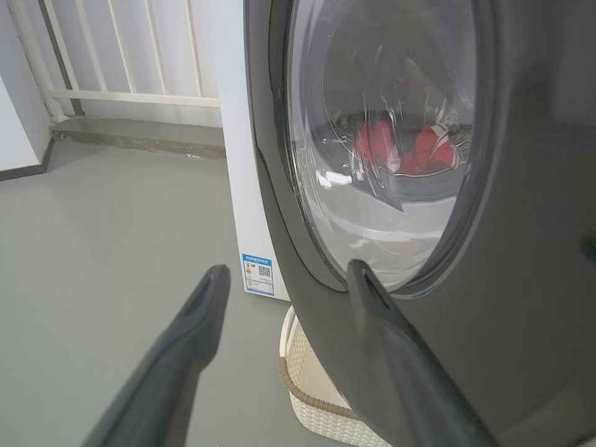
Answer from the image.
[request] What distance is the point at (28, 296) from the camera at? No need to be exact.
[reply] 687 mm
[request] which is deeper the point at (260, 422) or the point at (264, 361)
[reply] the point at (264, 361)
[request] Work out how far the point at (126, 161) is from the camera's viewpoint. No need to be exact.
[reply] 1298 mm
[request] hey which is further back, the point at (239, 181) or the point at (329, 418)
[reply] the point at (239, 181)
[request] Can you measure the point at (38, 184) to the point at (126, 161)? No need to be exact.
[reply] 330 mm
